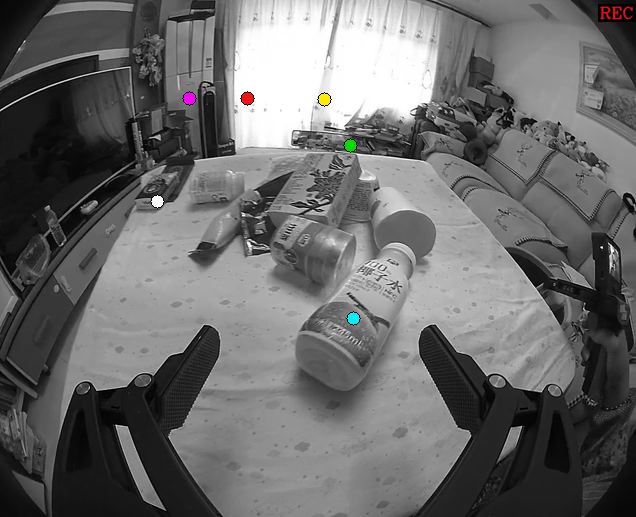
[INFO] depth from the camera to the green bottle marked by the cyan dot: 15 cm.
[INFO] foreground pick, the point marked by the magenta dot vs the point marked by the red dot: The point marked by the magenta dot.
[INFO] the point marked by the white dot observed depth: 32 cm.
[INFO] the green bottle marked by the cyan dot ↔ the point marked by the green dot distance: 258 cm.
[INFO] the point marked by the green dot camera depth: 236 cm.
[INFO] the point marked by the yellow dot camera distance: 235 cm.
